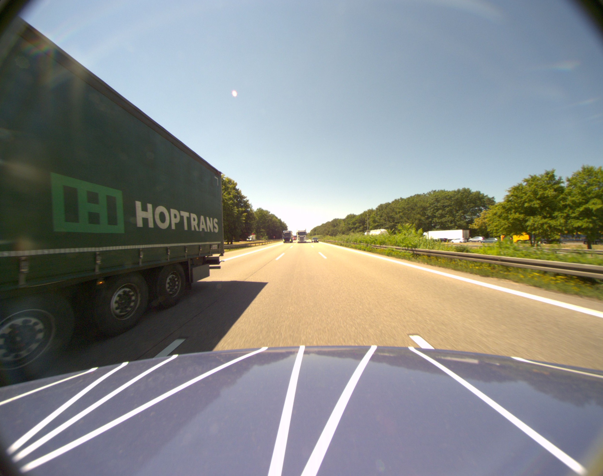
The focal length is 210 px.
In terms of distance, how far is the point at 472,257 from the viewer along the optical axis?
8.29 m

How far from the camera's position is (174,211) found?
4.94 meters

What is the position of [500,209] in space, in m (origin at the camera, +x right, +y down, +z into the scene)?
(29.60, -4.65, 31.65)

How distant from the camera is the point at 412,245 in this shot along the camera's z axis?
42.1ft

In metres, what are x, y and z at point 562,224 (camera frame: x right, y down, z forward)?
(31.12, -1.94, 25.37)

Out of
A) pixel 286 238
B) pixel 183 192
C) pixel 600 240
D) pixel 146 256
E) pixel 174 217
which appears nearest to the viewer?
pixel 146 256

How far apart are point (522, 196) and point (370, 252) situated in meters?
25.9

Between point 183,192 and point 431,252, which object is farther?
point 431,252

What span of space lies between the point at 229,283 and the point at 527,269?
380 inches

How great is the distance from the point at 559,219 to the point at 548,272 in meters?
31.9

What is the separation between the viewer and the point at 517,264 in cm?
656

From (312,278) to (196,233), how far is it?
461 cm

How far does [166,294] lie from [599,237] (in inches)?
1894

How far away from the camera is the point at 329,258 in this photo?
51.8ft

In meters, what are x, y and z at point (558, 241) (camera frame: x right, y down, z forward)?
(37.66, 0.22, 31.13)

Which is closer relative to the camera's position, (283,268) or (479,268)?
(479,268)

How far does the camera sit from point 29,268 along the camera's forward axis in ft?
7.43

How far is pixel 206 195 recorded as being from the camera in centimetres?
660

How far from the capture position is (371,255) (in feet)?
55.4

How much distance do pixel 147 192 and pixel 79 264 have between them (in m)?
1.82

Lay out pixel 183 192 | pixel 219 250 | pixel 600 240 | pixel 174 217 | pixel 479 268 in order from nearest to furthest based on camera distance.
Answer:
pixel 174 217 → pixel 183 192 → pixel 219 250 → pixel 479 268 → pixel 600 240

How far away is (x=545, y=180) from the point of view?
28766 millimetres

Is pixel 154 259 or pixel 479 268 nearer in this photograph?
pixel 154 259
